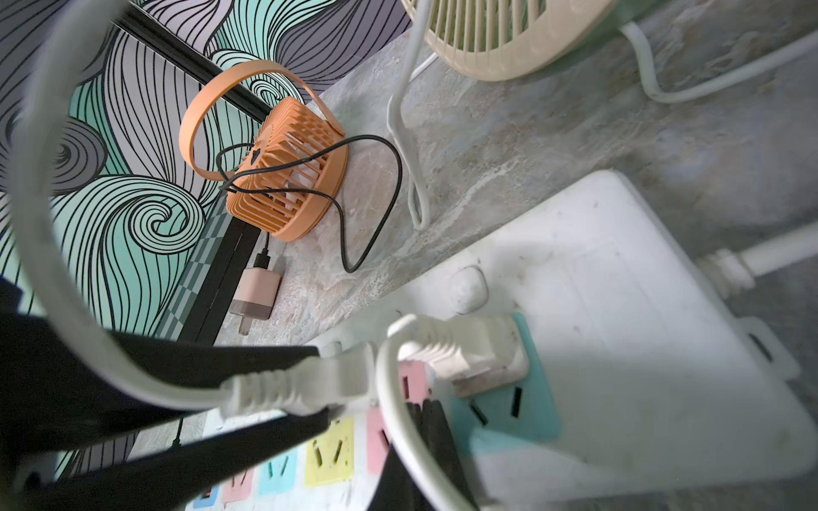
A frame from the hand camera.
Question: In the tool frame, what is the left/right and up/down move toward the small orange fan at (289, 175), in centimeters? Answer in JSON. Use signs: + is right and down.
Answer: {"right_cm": -12.4, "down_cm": -2.6}

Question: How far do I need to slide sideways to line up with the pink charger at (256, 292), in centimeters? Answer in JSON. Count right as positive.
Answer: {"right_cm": -16.4}

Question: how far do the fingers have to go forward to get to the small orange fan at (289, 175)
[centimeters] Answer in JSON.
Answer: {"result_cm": 21.5}

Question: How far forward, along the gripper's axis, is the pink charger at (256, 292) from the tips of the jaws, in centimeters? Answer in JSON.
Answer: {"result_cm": 18.0}

